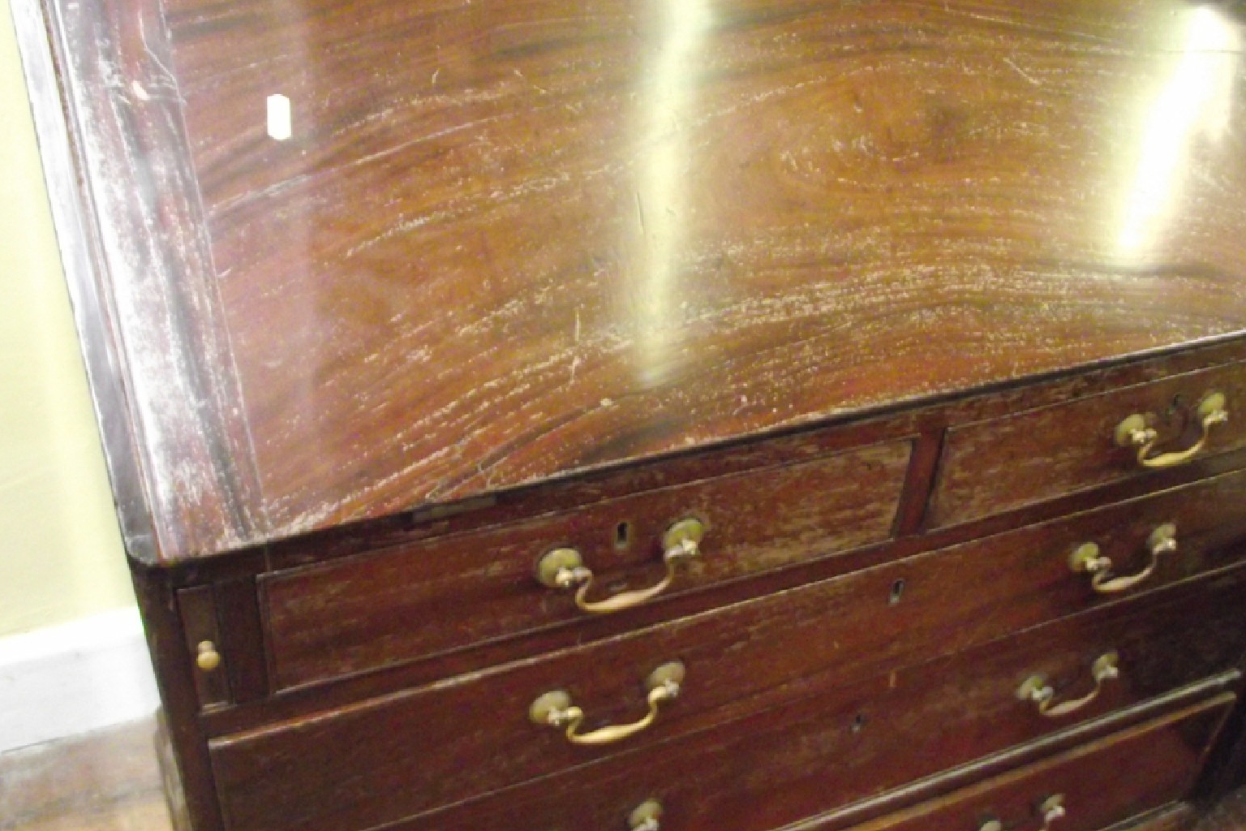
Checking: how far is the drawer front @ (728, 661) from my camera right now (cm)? approx. 121.2 centimeters
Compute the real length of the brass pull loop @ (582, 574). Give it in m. approx. 0.110 meters
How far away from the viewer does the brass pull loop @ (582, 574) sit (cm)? approx. 107.8 centimeters
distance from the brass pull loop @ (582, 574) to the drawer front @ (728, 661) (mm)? approx. 183 millimeters
